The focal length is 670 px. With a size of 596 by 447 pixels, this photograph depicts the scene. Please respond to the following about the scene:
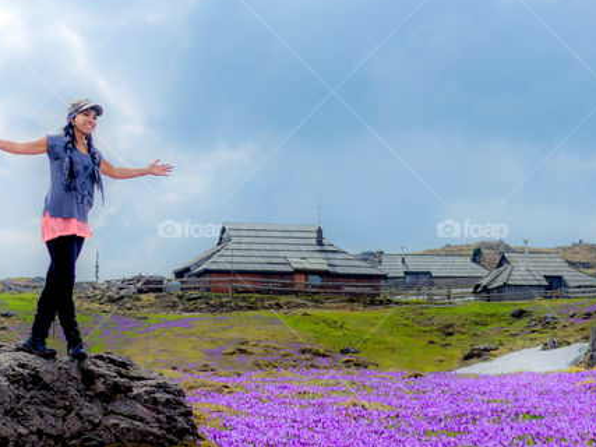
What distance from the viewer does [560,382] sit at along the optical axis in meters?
27.4

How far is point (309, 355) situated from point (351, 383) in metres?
20.0

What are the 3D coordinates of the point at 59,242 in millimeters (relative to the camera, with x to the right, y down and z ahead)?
(-3505, 283, 9322)

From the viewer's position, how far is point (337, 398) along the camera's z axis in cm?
2056

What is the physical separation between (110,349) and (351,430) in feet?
113

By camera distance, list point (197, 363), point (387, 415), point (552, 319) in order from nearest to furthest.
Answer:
point (387, 415) → point (197, 363) → point (552, 319)

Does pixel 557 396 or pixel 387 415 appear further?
pixel 557 396

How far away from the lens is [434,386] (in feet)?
83.8

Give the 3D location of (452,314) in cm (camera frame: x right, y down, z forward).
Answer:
(1291, 813, 6135)

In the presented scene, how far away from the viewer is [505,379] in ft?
96.9

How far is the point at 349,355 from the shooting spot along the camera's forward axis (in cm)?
4759

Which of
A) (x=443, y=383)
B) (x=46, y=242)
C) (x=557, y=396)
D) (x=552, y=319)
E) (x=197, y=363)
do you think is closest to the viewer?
(x=46, y=242)

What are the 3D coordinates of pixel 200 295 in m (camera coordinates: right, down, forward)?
(-10.66, 7.83, 70.68)

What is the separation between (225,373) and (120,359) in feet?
79.4

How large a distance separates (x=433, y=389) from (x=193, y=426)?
15.4m

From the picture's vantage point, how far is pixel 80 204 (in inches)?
370

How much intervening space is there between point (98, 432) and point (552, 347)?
1573 inches

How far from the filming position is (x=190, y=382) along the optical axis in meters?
24.0

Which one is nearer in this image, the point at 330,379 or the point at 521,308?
the point at 330,379

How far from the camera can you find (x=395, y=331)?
186ft

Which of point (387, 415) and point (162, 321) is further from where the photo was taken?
point (162, 321)

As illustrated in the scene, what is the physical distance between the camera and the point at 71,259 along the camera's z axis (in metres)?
9.41

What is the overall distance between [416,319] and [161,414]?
52.5 meters
